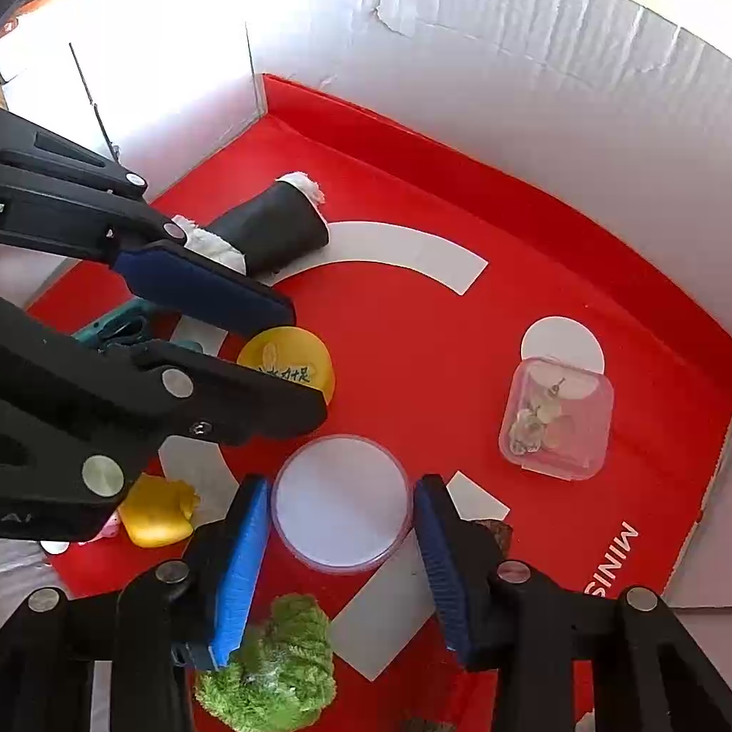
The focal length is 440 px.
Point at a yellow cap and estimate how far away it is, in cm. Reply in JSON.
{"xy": [289, 353], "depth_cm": 13.0}
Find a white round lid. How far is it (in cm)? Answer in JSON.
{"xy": [340, 505], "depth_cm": 11.5}
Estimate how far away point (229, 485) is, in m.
0.129
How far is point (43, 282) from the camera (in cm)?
16.2
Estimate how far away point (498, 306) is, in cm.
14.8
